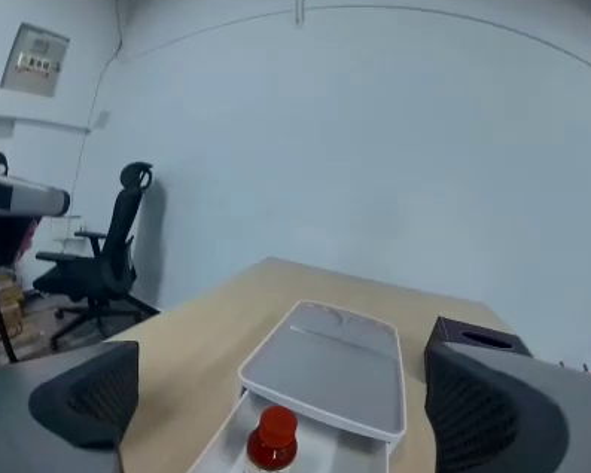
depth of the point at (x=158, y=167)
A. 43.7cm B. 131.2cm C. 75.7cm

B. 131.2cm

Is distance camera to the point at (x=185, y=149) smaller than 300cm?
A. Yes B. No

A. Yes

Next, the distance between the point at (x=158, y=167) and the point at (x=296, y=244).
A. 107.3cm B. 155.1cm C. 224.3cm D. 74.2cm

A. 107.3cm

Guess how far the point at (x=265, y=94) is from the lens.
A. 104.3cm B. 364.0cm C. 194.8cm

A. 104.3cm

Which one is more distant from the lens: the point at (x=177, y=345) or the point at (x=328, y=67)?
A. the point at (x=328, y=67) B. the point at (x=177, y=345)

A. the point at (x=328, y=67)

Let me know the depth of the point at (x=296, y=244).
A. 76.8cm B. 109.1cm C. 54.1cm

B. 109.1cm

